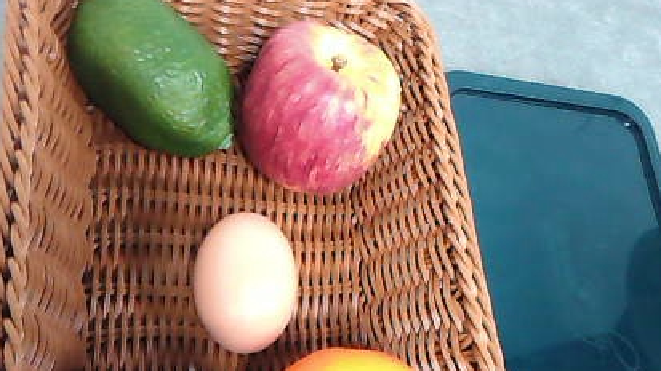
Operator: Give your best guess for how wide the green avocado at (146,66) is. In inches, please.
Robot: About 2.1 inches.
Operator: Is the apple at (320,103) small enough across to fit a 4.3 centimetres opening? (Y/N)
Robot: N.
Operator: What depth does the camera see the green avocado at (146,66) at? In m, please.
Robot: About 0.302 metres.
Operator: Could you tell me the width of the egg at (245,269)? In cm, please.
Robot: About 4.3 centimetres.
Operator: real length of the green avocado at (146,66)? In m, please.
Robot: About 0.084 metres.
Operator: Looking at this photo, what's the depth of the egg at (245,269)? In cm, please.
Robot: About 29.3 centimetres.
